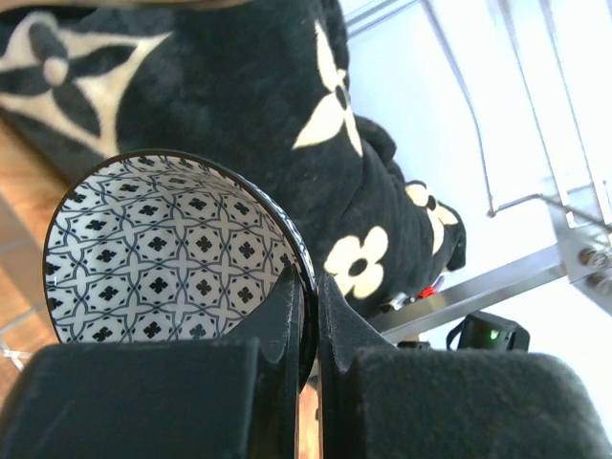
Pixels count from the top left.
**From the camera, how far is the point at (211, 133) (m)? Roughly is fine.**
0.30 m

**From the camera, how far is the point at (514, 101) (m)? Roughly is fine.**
0.65 m

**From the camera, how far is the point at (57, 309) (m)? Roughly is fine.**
0.15 m

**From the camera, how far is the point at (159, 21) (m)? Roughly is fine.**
0.29 m

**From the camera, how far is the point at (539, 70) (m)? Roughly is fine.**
0.63 m

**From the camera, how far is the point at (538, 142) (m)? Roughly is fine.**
0.65 m

